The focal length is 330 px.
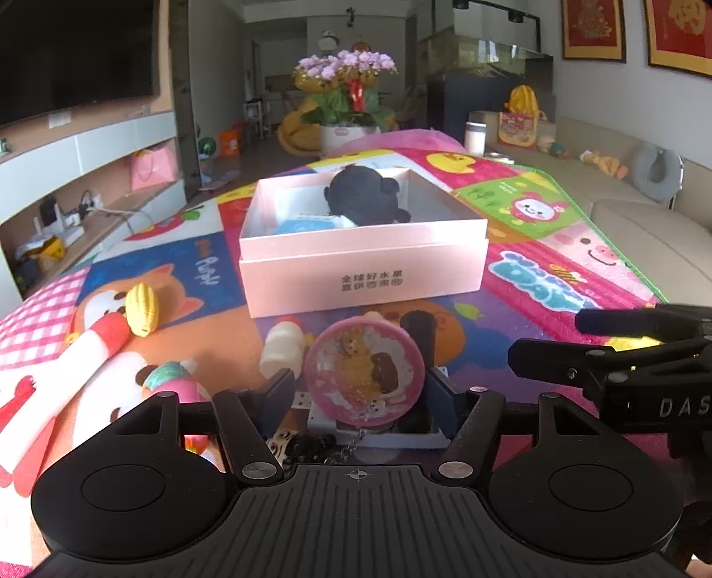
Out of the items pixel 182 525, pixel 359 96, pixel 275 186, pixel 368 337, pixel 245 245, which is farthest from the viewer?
pixel 359 96

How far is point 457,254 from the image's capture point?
10.07 inches

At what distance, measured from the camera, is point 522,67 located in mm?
2051

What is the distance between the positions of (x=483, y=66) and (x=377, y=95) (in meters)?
1.519

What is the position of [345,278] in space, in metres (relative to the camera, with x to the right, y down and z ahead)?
(-0.009, -0.011, 0.247)

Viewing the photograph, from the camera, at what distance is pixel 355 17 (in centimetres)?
392.8

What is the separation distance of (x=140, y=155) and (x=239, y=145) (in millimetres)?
2378

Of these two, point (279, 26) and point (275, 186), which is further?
point (279, 26)

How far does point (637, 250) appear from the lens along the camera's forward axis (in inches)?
30.87

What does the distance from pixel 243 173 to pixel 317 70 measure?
1980mm

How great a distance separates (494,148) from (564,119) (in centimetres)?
73.8

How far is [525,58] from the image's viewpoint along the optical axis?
1.994 metres

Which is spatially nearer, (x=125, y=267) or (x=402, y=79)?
(x=125, y=267)

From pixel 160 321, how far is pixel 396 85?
5160mm

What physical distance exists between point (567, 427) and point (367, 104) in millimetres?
1338

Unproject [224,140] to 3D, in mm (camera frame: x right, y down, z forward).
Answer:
(-1687, -1939, 3655)

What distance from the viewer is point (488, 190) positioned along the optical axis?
55.0 cm

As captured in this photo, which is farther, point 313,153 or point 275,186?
point 313,153

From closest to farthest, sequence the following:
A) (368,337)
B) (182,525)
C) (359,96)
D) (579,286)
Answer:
1. (182,525)
2. (368,337)
3. (579,286)
4. (359,96)

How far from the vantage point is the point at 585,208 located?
106.2 cm

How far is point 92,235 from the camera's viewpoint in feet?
3.814

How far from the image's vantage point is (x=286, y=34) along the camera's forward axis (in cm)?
424.7

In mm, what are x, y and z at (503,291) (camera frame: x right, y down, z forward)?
(131, -2, 282)
